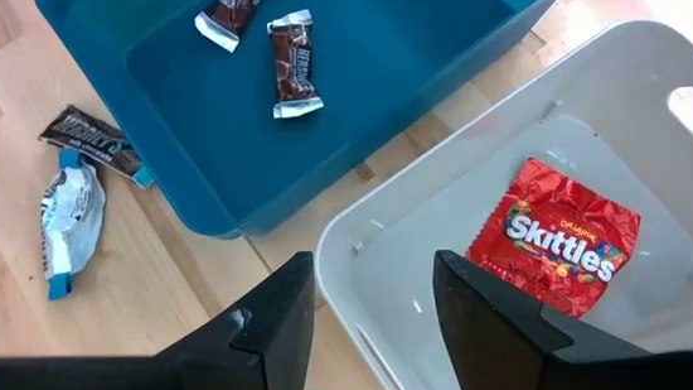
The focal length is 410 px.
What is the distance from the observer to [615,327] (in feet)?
0.729

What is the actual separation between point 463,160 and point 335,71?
0.108m

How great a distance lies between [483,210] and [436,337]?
79 mm

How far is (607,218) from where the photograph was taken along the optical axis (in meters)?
0.224

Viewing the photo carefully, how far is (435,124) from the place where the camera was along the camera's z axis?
0.262 metres

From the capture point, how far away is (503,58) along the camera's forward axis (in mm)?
271

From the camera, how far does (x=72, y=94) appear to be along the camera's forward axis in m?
0.283

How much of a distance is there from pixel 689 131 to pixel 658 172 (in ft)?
0.113

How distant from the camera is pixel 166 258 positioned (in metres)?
0.251

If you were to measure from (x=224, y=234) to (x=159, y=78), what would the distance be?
15.2 centimetres

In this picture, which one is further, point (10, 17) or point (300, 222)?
point (10, 17)

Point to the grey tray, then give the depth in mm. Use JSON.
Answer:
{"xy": [650, 118], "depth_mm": 213}

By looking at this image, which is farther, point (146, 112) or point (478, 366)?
point (146, 112)

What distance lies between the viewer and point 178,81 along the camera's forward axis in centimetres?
28.0

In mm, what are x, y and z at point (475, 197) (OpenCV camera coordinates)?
(77, 2, 245)

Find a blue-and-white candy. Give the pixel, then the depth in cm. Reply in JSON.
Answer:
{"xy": [77, 187], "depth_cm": 25.3}

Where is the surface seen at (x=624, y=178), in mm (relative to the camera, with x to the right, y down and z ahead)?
(166, -10, 243)

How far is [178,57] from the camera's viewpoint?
0.932 ft
